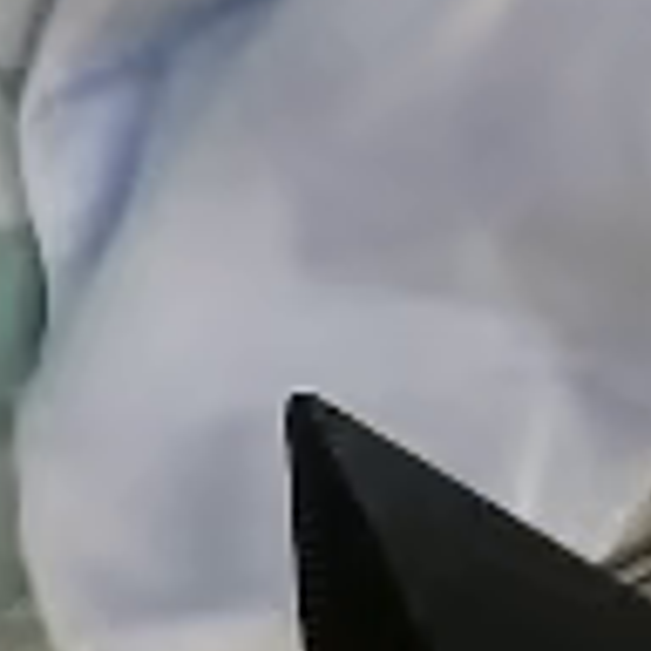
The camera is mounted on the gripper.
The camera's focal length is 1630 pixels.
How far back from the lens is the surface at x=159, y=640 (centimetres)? About 29.7 cm.
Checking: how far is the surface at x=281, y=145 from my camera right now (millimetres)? About 248 mm.
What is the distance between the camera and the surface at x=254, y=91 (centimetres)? About 23.6 cm.
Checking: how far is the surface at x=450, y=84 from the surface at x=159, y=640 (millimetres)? About 112 mm.
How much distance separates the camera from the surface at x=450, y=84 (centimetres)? About 27.5 cm.
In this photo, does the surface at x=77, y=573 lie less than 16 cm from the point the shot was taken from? No.
